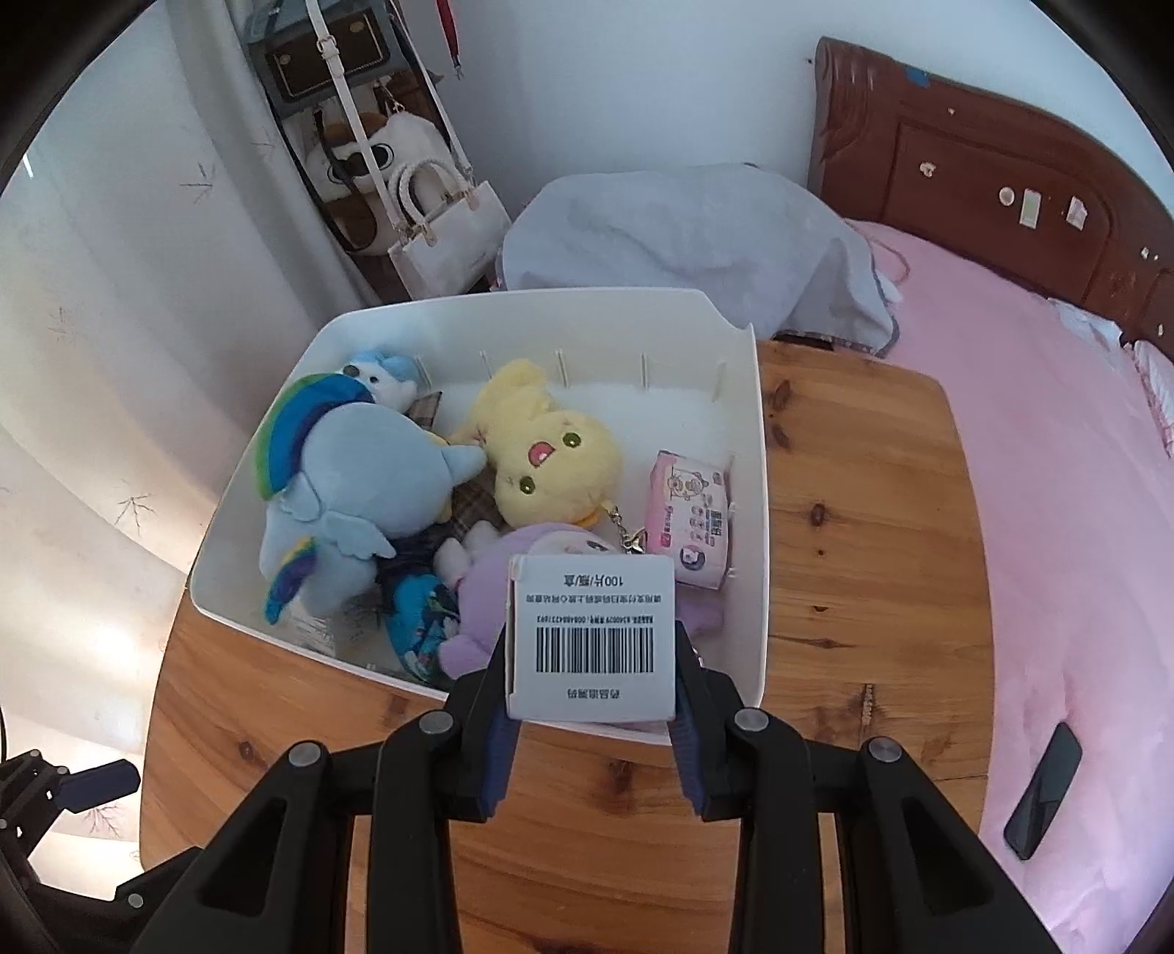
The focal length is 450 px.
### What distance is the small white barcode box at pixel <591, 635> from the camera at, in cm? Number only.
9.0

### For the yellow plush at pixel <551, 448> and the purple plush at pixel <485, 588>, which is farther from the camera?
yellow plush

### Teleop here, how wide is the small white barcode box at pixel <591, 635> so I can set the jaws, in cm? Number only.
3.5

### The blue rainbow plush at pixel <360, 470> or the round wooden table at pixel <866, 558>: which one is farther away from the camera?
round wooden table

### what is distance of the pink tissue pack at pixel <690, 518> to the camera
I need it in cm. Number only.
23.2

### What's the distance to the white bin at pixel <760, 514> from the camera position, in cm? Number only.
17.9

